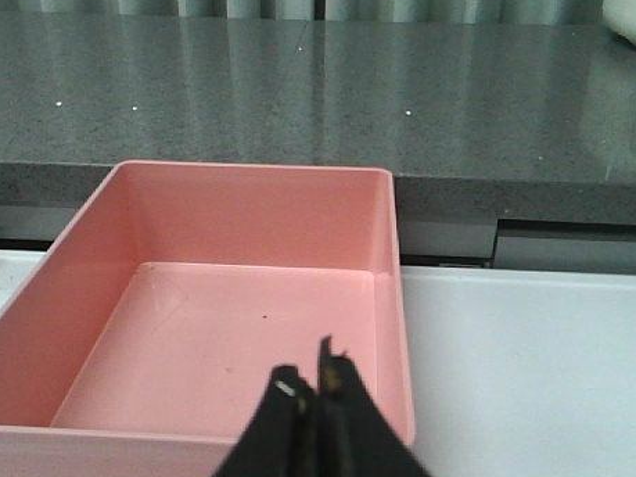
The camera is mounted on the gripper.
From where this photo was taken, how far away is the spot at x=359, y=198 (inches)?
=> 23.3 in
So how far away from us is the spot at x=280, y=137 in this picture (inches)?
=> 26.4 in
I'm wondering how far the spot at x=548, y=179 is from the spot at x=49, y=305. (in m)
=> 0.415 m
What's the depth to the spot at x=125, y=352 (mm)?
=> 522 mm
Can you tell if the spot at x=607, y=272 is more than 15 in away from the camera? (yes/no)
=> yes
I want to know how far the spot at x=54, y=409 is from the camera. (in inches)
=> 18.3 in
